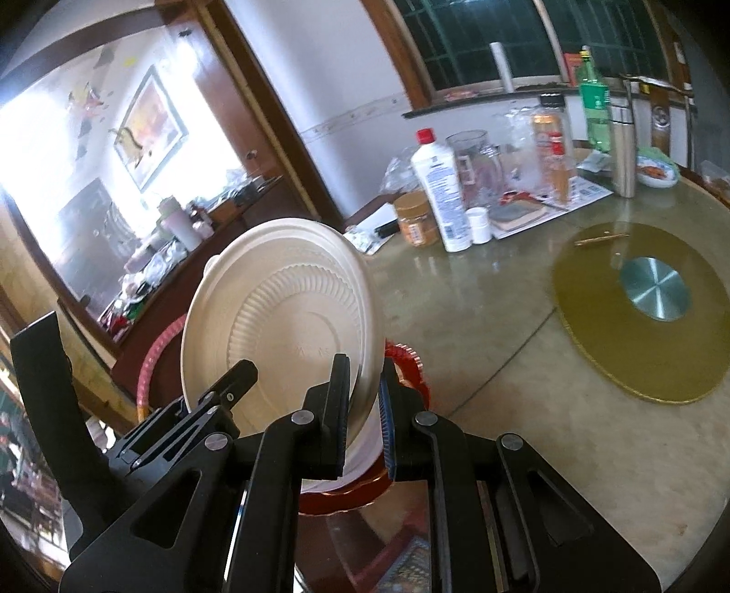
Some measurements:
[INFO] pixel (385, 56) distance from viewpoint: 111 cm
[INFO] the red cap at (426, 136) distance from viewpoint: 40 cm
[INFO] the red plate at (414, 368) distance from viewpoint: 25 cm
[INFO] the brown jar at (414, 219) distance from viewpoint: 43 cm
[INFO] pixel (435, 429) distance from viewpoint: 7 cm
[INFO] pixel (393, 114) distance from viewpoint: 136 cm
